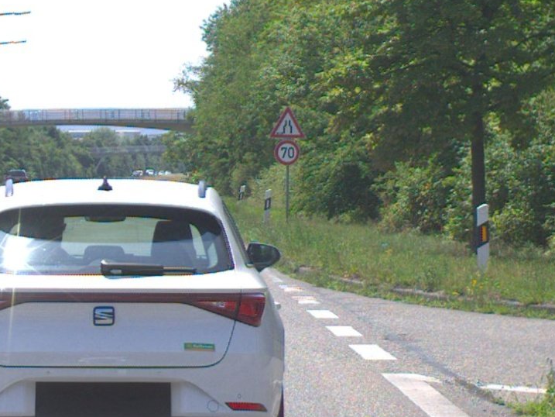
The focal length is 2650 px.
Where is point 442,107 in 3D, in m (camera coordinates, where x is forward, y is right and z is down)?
(41.80, 2.59, -1.58)

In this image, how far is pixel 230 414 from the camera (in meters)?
11.5

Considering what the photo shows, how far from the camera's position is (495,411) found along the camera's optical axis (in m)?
16.5

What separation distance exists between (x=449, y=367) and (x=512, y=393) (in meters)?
2.24

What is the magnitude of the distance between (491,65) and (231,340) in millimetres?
31534

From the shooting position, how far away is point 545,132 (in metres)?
44.0

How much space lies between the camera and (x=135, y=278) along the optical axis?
1156cm

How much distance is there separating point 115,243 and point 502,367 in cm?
840

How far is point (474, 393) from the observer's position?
696 inches

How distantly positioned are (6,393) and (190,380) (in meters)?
0.80

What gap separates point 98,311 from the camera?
11524 mm

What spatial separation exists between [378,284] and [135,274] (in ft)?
68.8

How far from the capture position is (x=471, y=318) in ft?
85.6

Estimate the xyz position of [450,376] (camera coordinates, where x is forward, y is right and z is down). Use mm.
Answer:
(19029, 1234, 1190)

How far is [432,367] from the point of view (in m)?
19.8

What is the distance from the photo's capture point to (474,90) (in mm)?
42683

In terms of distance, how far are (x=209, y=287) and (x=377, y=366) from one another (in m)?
8.55

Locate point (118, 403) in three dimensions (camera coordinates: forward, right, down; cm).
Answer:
(1149, -69, 84)
